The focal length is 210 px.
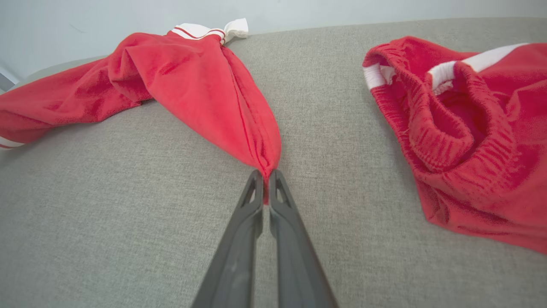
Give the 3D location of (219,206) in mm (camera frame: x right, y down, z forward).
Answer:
(-38, 38, 148)

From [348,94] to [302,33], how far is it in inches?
5.84

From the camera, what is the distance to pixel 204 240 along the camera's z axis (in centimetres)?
13.8

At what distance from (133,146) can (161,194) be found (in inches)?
2.65

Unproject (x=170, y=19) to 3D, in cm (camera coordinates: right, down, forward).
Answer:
(-23.5, -30.6, 47.5)

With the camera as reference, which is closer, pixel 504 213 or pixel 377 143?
pixel 504 213

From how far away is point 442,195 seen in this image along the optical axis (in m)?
0.11

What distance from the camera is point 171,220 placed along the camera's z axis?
149 millimetres

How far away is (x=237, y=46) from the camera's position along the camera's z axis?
28.6 cm

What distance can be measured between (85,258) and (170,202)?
0.246ft

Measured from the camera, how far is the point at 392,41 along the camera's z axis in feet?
0.48

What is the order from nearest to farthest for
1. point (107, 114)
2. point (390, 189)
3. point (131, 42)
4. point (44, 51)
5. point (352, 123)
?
point (390, 189), point (352, 123), point (131, 42), point (107, 114), point (44, 51)

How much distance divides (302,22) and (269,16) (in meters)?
0.07

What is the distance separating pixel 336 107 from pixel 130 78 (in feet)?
0.64

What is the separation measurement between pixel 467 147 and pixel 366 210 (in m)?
0.06

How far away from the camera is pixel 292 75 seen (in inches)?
8.52

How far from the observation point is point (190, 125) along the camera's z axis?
0.15 metres

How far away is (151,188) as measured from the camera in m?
0.17

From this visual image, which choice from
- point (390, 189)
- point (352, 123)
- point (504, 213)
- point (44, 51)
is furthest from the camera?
point (44, 51)

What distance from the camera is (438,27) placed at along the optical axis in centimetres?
24.3

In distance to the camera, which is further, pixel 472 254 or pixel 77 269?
pixel 77 269

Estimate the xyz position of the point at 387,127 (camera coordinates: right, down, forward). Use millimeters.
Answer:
(87, -19, 158)
